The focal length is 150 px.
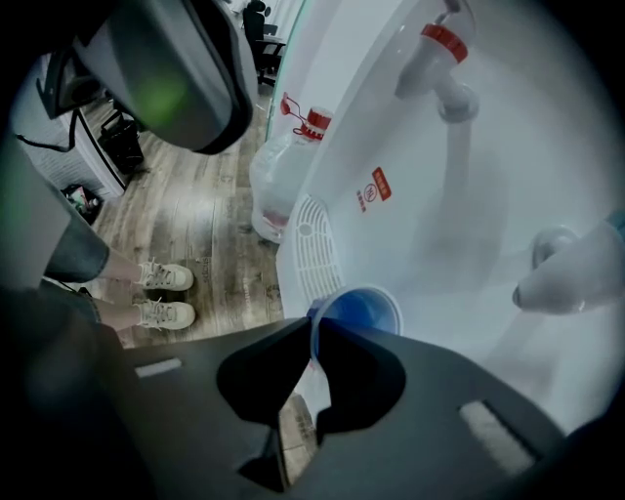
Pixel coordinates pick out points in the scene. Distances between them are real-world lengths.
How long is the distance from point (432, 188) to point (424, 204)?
0.013 m

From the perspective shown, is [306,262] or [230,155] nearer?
[306,262]

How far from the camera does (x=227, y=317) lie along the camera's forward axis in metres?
0.485

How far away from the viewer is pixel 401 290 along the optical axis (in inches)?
4.43

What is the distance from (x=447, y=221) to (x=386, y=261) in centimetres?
6.4

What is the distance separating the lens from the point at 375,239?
140mm

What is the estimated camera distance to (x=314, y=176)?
20.7 cm

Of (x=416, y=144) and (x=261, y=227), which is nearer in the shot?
(x=416, y=144)

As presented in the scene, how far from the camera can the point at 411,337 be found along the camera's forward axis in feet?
0.326

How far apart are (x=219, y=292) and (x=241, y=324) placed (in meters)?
0.153

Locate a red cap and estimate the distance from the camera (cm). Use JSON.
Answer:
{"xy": [318, 118], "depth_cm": 25.8}

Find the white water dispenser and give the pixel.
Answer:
(507, 165)

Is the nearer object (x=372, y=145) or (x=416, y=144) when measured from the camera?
(x=416, y=144)

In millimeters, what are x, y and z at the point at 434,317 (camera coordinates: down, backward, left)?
(52, -85, -89)

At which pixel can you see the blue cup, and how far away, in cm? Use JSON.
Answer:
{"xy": [356, 311], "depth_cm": 13.1}

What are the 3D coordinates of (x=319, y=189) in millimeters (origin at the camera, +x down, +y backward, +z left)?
(-89, -219, -10)

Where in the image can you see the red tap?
(440, 44)

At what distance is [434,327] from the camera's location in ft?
0.274

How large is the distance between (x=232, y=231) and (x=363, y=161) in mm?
623

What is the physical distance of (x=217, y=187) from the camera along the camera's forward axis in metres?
0.656

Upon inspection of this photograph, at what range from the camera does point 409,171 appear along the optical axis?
0.325 ft

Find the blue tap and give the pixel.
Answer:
(567, 277)
